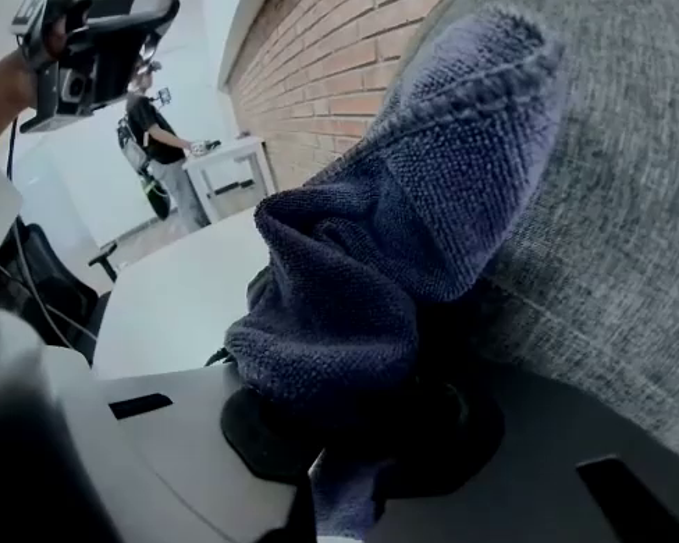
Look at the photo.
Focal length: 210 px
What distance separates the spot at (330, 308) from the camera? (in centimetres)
It's 8.2 cm away.
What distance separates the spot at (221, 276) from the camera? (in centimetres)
It's 25.0 cm away.
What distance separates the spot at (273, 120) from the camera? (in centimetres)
It's 97.2 cm away.
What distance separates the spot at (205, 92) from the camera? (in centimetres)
It's 188.7 cm away.
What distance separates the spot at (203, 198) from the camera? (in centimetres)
It's 132.9 cm away.
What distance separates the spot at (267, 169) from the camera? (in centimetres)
It's 145.0 cm away.
